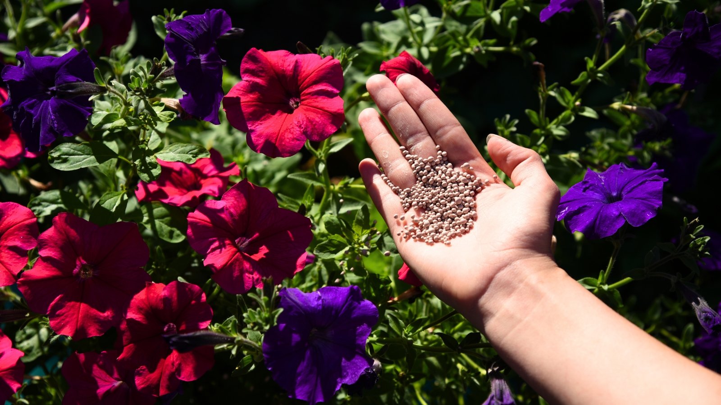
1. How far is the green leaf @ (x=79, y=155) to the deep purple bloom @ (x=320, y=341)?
210mm.
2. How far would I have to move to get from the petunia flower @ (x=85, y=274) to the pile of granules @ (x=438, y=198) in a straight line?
248mm.
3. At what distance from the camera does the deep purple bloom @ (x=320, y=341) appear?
489mm.
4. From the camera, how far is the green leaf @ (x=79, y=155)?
528mm.
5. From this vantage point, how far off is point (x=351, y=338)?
482mm.
